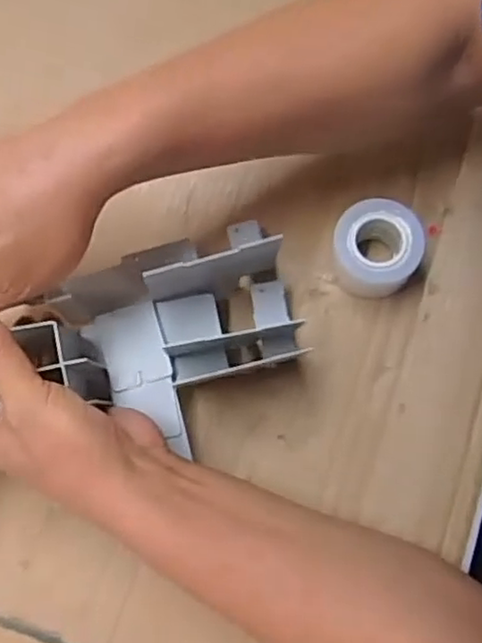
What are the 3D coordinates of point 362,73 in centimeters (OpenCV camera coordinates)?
(6.3, -12.9, 35.0)

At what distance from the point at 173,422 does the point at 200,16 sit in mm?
329

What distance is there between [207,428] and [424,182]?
0.229 m

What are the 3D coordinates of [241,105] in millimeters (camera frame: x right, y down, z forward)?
(0, -110, 342)

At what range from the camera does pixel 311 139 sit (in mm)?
371

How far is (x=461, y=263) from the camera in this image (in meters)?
0.462

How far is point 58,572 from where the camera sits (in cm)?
43.5

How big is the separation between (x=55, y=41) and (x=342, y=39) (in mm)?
281

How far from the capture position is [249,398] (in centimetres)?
45.3

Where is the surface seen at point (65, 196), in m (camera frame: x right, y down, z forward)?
(-0.084, -0.060, 0.322)

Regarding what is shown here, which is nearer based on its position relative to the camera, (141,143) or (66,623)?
(141,143)

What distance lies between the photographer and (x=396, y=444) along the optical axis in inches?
17.47

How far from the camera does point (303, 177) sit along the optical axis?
47.7 cm

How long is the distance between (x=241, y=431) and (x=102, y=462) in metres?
0.130

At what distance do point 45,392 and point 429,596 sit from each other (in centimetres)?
22.4

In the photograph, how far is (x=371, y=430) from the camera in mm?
447

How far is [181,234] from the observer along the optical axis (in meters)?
0.478

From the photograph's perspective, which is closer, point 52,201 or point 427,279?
point 52,201

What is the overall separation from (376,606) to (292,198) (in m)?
0.269

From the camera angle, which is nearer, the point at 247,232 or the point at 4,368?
the point at 4,368

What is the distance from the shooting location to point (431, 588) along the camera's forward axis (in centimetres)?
35.8
